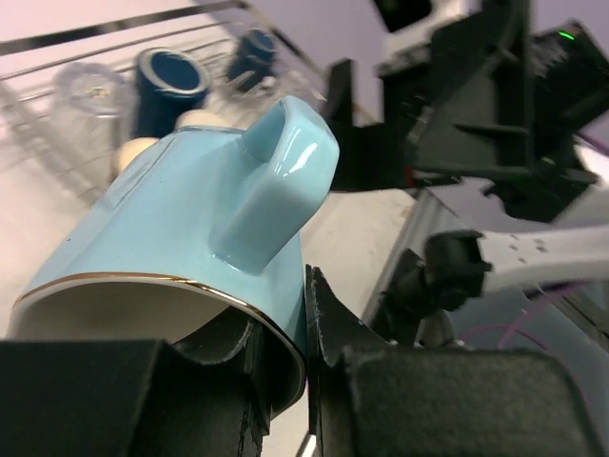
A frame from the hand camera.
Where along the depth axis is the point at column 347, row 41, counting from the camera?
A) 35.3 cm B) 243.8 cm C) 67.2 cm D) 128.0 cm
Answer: C
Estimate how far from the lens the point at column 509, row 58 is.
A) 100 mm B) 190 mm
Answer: B
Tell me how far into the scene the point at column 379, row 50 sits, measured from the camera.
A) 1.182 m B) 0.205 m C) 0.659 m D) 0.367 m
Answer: C
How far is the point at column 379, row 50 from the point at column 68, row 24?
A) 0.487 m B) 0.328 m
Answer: A
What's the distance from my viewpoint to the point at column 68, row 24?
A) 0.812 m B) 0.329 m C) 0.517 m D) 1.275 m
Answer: C
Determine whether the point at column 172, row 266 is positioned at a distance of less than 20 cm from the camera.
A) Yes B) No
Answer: A
